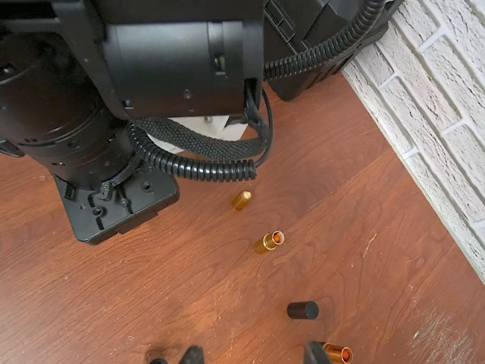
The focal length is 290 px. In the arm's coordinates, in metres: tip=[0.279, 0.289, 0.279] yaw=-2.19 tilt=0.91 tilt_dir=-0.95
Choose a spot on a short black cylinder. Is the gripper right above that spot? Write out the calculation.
Short black cylinder: pixel (302, 310)
Spot straight below the gripper: (168, 334)
Gap right in the image ≈ 0.150 m
Gap up in the image ≈ 0.025 m
Image right, in the arm's axes = (cos(yaw), sin(yaw)) = (cos(-2.19), sin(-2.19)) = (-0.580, -0.814)
Image up, in the arm's axes = (-sin(yaw), cos(yaw)) = (0.814, -0.580)
Move = gap right × image right + gap up × image up = 0.150 × (-0.580, -0.814) + 0.025 × (0.814, -0.580) = (-0.067, -0.137) m
Target = tip + move = (0.279, 0.289) + (-0.067, -0.137) = (0.212, 0.152) m
Length of the move = √((-0.067)² + (-0.137)²) = 0.153 m
Lined up (within 0.02 m)? 0.153 ≥ 0.02, so no
